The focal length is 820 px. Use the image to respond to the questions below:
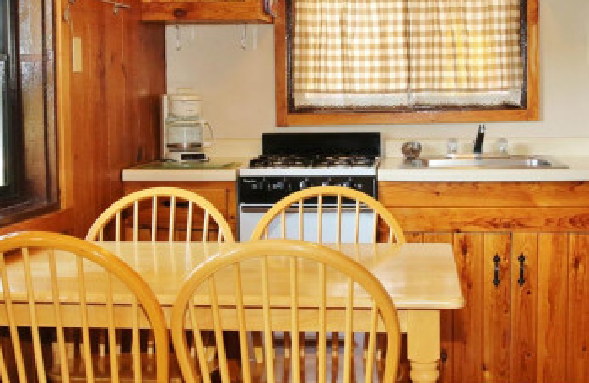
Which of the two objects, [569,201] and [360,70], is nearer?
[569,201]

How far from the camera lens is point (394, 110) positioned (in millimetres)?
3639

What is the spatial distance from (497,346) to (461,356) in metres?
0.14

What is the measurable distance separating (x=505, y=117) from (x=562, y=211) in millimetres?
672

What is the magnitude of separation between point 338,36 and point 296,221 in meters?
0.99

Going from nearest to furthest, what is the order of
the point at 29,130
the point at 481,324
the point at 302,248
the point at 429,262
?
the point at 302,248 < the point at 429,262 < the point at 29,130 < the point at 481,324

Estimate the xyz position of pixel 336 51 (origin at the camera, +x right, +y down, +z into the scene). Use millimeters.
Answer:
(194, -635, 3661)

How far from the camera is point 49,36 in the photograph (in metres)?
2.62

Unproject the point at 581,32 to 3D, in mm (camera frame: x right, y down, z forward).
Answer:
(1259, -695, 3486)

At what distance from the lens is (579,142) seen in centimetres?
351

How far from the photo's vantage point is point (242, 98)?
374 cm

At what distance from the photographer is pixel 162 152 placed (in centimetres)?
371

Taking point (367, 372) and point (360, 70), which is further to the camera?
point (360, 70)

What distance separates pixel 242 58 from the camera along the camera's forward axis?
3.73m

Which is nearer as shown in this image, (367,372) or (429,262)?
(367,372)

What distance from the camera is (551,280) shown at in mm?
3043

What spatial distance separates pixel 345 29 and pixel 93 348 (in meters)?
1.79

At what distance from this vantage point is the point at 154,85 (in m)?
3.64

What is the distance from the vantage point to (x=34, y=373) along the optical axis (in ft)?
7.67

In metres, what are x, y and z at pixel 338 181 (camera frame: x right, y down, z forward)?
(0.17, -0.04, 3.12)

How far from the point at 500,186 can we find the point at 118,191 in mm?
1464

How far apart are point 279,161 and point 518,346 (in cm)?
118

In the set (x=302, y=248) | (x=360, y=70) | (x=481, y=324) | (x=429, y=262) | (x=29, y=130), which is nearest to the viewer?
(x=302, y=248)
